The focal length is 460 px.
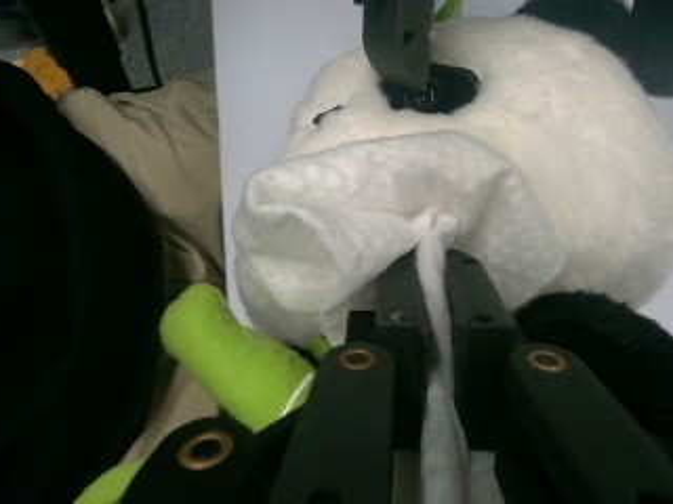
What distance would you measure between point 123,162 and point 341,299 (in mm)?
296

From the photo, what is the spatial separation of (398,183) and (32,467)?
0.27m

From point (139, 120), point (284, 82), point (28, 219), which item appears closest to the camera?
point (284, 82)

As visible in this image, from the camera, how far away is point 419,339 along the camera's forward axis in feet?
0.24

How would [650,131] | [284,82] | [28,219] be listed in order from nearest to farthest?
[650,131] → [284,82] → [28,219]

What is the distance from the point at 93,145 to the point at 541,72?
308 millimetres

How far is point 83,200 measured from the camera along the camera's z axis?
29.1cm

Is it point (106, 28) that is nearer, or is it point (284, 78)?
point (284, 78)

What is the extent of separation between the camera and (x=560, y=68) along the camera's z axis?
5.00 inches

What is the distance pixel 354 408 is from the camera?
0.194 feet

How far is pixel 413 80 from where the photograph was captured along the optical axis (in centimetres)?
10.5

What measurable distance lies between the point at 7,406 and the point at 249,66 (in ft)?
0.70

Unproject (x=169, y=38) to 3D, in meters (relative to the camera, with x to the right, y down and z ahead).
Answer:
(-0.402, -0.519, 1.145)

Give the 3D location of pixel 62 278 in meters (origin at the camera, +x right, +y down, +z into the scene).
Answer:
(-0.151, 0.015, 0.267)

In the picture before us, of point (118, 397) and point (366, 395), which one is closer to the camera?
point (366, 395)

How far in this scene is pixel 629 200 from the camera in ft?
0.39

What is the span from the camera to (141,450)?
0.30m

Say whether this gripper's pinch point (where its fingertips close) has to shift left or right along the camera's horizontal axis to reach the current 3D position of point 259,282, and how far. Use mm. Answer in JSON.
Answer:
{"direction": "left", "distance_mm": 36}

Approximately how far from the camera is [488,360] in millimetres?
72

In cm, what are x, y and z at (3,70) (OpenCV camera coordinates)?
(-22.1, -12.2, 32.5)

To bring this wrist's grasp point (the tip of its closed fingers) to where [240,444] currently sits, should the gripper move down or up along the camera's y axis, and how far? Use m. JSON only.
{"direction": "down", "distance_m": 0.017}

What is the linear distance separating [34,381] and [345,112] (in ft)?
0.75

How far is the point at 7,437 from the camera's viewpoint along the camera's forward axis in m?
0.25

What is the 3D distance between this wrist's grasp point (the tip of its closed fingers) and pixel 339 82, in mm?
63

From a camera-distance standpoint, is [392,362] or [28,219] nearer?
[392,362]

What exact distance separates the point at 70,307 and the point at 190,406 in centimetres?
9.8

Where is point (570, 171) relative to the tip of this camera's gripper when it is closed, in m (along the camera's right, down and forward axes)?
(0.044, -0.029, 0.007)
